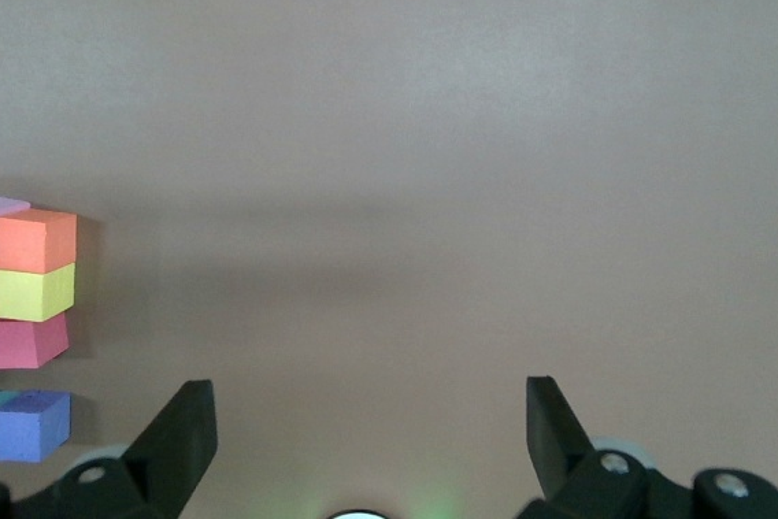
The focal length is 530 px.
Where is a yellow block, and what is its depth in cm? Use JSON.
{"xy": [22, 296], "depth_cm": 61.6}
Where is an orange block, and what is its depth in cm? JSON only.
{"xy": [34, 237], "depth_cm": 60.5}
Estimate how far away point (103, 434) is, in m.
0.711
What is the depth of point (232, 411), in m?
0.702
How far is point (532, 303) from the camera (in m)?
0.673
